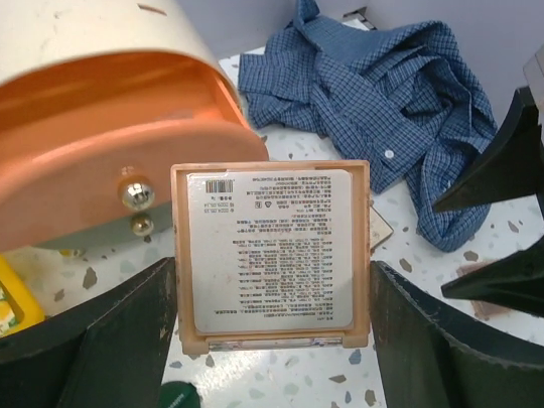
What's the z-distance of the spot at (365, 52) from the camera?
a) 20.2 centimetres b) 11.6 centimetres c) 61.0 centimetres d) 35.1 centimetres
c
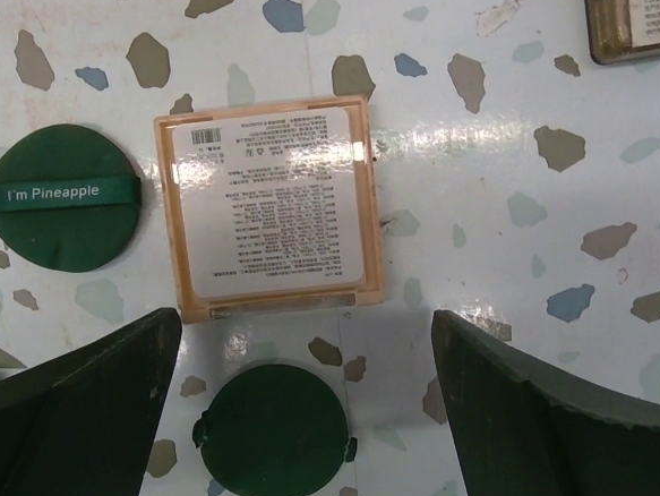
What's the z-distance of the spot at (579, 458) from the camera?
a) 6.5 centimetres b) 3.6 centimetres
a
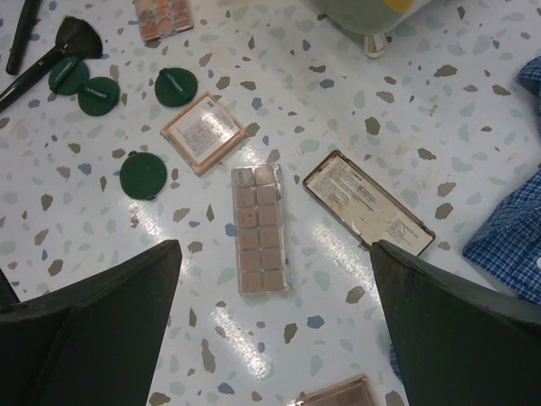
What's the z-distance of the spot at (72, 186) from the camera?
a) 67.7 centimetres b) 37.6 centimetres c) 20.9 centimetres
b
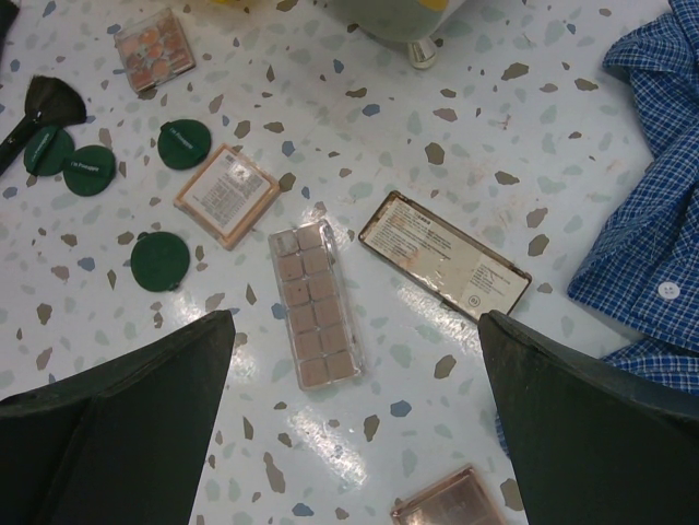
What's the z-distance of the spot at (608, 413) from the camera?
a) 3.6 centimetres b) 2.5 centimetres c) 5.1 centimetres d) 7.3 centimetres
d
